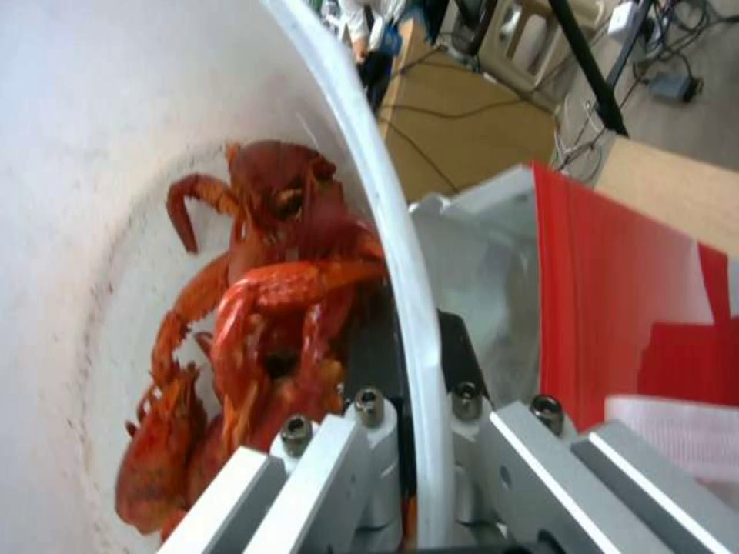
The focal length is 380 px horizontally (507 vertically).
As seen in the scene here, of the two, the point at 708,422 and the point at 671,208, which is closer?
the point at 708,422

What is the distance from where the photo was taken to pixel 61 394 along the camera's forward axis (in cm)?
18.4

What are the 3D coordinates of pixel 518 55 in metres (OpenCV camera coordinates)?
(0.743, -0.818, 1.836)

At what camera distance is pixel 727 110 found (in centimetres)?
113.1

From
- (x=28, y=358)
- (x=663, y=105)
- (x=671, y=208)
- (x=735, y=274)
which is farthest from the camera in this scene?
(x=663, y=105)

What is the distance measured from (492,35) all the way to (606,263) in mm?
1815

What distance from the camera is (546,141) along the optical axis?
177.0 cm

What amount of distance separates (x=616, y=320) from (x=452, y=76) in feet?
5.147

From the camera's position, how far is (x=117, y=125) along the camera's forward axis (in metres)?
0.176

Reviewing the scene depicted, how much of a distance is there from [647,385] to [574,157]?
1.640m

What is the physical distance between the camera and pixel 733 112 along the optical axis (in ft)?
3.670

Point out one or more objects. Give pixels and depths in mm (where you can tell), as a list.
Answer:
- shrimp [262,308]
- container wall [61,153]
- bag [616,278]: 240 mm

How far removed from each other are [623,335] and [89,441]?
307mm

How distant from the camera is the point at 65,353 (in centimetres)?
18.5

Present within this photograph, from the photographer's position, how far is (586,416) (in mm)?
218

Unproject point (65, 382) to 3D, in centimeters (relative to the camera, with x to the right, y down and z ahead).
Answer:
(-15.0, 3.9, 18.5)

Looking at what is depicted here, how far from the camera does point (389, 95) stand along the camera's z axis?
1.568 metres

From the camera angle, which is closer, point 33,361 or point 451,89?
point 33,361
